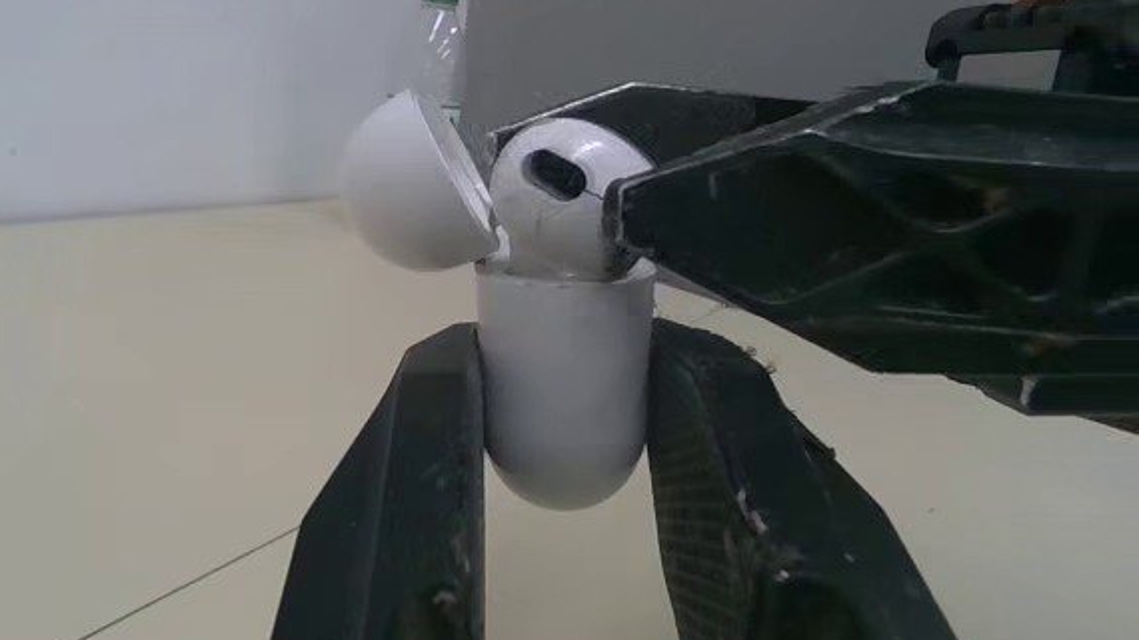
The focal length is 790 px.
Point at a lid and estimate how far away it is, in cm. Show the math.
Position in the image: (404, 183)
Opposite edges: (371, 113), (448, 267)
Apparent size = √((448 − 371)² + (267 − 113)²) = 172 px
Actual size ≈ 1.7 cm
Distance from the camera = focal length × actual size ÷ apparent size = 790 × 1.7 ÷ 172 = 7.8 cm
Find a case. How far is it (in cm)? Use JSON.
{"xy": [560, 407], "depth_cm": 8.2}
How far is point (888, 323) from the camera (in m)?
0.073
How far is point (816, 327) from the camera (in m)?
0.076
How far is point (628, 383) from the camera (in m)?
0.083
